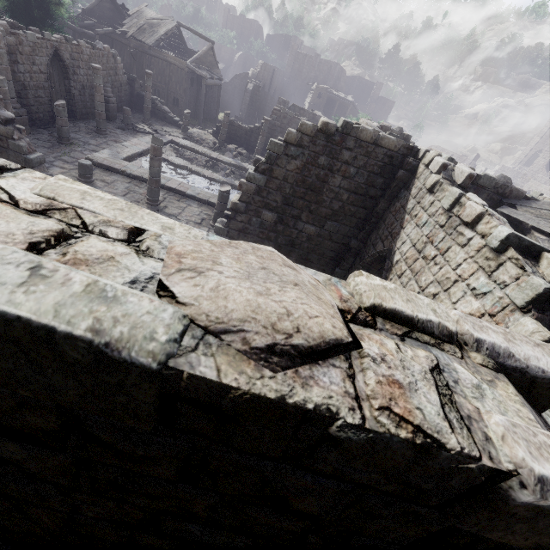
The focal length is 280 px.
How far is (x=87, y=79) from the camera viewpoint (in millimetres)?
19797

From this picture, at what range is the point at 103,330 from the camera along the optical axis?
638 millimetres

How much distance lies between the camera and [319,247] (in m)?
11.4

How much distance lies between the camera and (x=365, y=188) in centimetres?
973

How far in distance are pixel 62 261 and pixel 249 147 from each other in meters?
29.9

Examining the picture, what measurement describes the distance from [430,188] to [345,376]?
8157mm

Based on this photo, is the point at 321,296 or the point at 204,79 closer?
the point at 321,296

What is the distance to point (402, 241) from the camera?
26.2 ft

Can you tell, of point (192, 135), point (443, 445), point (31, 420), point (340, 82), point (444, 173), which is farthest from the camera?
point (340, 82)

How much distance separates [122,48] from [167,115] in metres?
13.2

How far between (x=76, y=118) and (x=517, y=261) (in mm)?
26272

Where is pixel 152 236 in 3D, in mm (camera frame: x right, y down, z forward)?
(-472, -147, 1061)

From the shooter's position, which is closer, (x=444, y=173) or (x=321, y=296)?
(x=321, y=296)

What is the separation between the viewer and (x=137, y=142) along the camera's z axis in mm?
19219

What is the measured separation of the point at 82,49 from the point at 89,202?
2624cm

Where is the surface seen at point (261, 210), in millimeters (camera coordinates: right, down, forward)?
(-516, -2514, 10656)

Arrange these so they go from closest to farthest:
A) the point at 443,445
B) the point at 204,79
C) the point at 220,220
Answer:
the point at 443,445, the point at 220,220, the point at 204,79

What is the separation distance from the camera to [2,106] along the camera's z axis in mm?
9852

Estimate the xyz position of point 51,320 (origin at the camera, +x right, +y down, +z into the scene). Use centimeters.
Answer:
(-50, 10, 62)

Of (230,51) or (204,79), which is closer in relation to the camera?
(204,79)

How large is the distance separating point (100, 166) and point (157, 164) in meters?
5.11

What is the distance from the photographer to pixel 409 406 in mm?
827

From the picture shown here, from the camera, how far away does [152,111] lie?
26.7m
